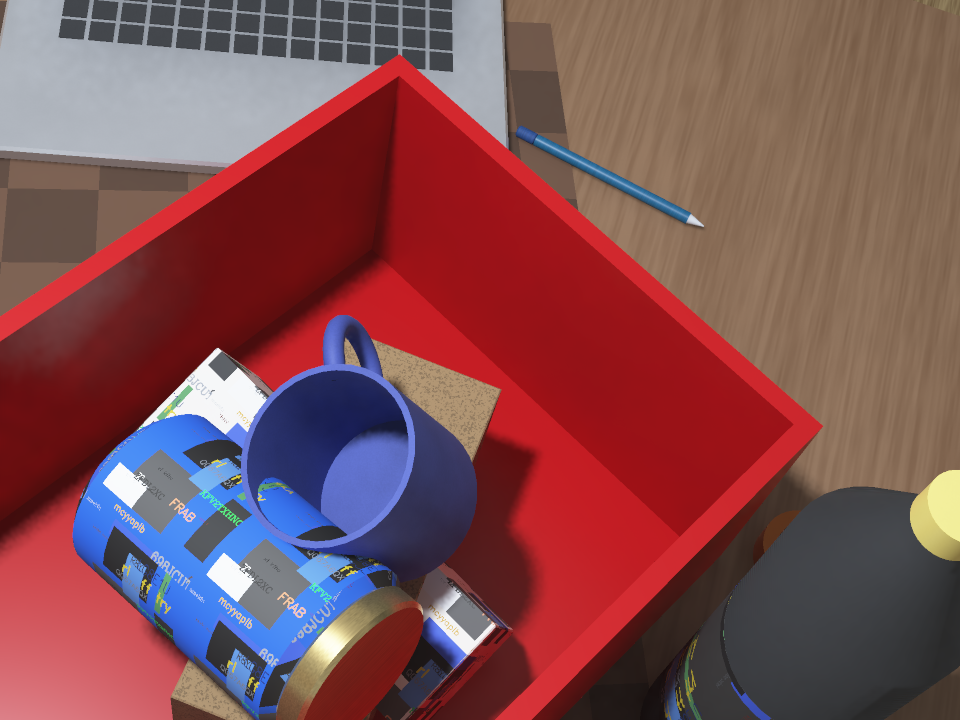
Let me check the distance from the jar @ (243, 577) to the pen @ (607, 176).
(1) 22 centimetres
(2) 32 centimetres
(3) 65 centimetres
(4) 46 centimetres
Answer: 4
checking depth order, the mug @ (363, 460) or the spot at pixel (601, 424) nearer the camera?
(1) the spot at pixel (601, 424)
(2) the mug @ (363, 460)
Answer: 2
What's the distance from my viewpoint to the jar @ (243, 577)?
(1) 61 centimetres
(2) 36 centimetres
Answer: 1
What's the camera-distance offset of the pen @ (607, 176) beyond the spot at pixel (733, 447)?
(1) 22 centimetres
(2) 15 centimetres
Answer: 1
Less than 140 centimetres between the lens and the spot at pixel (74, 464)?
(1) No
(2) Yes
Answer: 2
